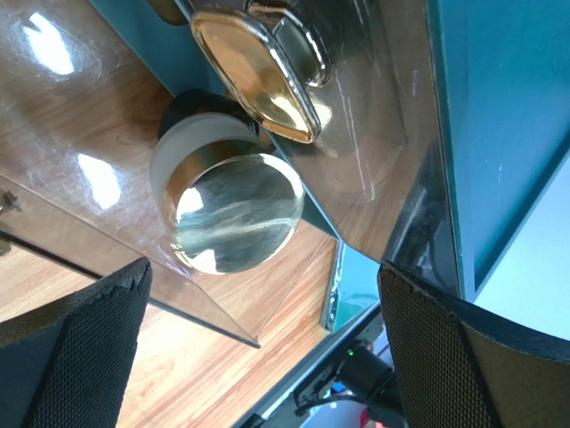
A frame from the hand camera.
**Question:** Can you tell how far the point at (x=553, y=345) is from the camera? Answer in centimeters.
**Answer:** 7.6

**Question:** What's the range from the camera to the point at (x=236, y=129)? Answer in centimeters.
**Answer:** 16.9

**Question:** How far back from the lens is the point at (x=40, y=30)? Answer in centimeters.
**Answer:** 15.5

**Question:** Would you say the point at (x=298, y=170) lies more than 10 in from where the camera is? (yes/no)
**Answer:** No

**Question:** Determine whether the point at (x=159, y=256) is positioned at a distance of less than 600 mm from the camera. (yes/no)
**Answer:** Yes

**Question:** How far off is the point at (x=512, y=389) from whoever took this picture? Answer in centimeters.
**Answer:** 6.9

